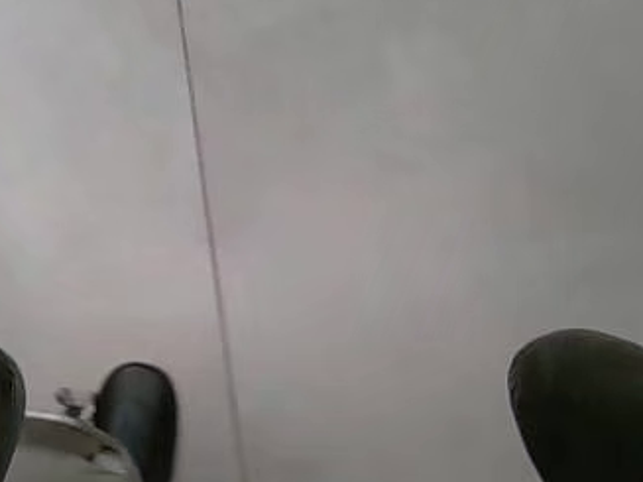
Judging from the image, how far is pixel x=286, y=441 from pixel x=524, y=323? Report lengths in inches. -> Pixel x=524, y=323 lies at a distance from pixel x=286, y=441 of about 8.5 inches.
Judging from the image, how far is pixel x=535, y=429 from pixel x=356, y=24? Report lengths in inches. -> Pixel x=356, y=24 lies at a distance from pixel x=535, y=429 of about 24.4 inches.
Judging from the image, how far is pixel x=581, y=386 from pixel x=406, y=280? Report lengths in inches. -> Pixel x=406, y=280 lies at a distance from pixel x=581, y=386 of about 22.7 inches.
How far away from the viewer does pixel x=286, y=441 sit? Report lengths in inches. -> Seen from the camera, pixel x=286, y=441 lies at a depth of 25.6 inches.
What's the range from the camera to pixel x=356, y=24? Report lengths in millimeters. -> The distance from the camera to pixel x=356, y=24 is 688 millimeters.
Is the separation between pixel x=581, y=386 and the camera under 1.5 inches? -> no
